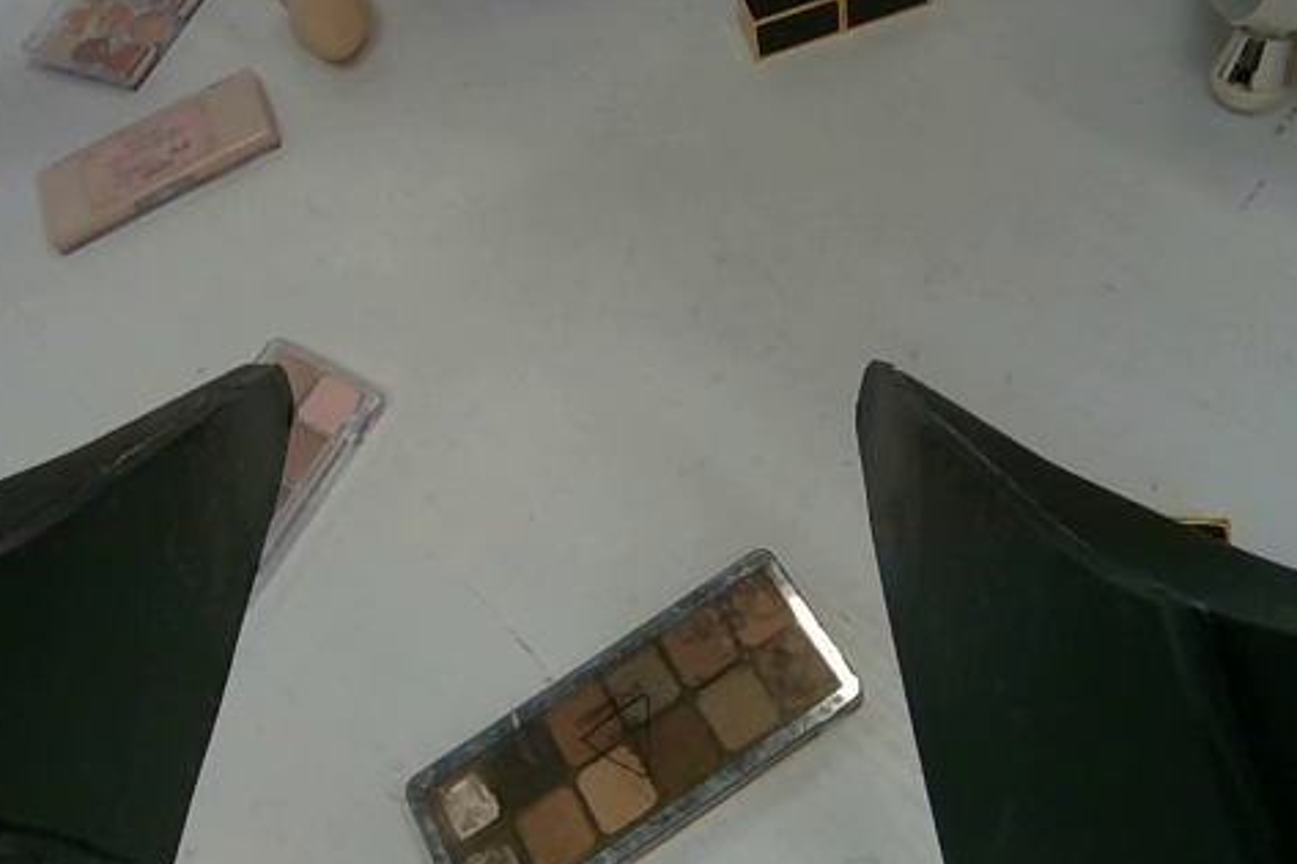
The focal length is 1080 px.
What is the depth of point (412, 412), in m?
0.387
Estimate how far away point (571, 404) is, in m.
0.376
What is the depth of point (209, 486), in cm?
12.2
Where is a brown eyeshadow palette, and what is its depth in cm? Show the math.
Location: (634, 733)
Edge pixels: (576, 674), (679, 829)
Apparent size = √((679 - 576)² + (829 - 674)²) = 186 px
Real size ≈ 5.2 cm
Depth = focal length · real size / apparent size = 1080 · 5.2 / 186 = 30.2 cm
